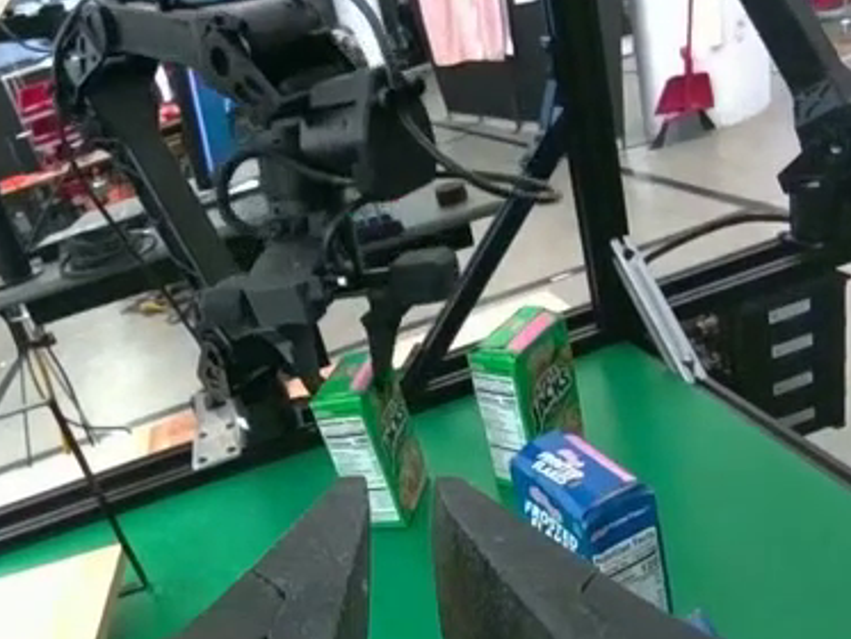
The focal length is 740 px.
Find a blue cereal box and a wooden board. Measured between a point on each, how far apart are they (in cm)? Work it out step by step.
Blue cereal box: pixel (582, 498), depth ≈ 35.6 cm
Wooden board: pixel (35, 615), depth ≈ 54.0 cm
Difference in the image plane ≈ 35.8 cm
Depth difference = 54.0 - 35.6 = 18.4 cm
Total distance = √(difference in the image plane² + depth difference²) = √(35.8² + 18.4²) = 40.3 cm
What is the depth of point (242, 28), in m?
0.454
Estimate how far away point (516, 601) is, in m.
0.069
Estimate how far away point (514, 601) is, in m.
0.070
